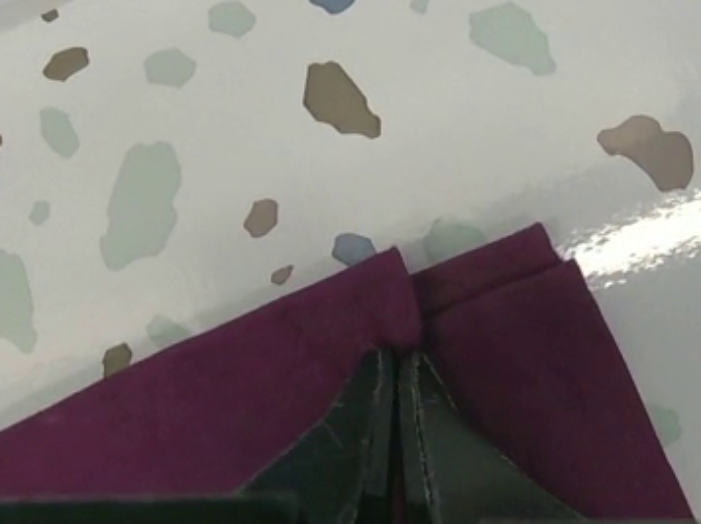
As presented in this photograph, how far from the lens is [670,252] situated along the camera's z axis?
147mm

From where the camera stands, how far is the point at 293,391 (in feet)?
0.504

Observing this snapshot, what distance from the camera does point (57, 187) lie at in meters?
0.167

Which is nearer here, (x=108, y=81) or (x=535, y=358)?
(x=535, y=358)

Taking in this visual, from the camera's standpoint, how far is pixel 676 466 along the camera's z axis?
0.146 m

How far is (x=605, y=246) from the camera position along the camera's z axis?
0.490 ft

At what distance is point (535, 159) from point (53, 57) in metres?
0.103

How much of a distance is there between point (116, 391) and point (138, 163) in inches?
1.86

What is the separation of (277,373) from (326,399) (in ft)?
0.036

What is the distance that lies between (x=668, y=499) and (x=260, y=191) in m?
0.101

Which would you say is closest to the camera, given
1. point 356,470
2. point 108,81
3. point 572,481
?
point 356,470

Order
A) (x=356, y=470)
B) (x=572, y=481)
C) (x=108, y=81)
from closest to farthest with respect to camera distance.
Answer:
(x=356, y=470), (x=572, y=481), (x=108, y=81)

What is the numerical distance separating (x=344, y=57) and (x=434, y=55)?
0.018m

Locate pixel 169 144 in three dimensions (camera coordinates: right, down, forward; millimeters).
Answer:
(-37, -24, 164)

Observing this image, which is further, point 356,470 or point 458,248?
point 458,248

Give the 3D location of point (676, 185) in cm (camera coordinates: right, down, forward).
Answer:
(6.4, -1.5, 14.8)

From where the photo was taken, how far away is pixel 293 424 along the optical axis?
154 mm

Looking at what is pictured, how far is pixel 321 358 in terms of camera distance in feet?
0.501

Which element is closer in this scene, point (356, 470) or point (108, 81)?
point (356, 470)

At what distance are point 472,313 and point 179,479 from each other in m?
0.068

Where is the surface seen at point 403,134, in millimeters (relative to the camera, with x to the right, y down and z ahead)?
(11, -26, 156)

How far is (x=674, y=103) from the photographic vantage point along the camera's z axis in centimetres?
14.8

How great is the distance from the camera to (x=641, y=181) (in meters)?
0.149
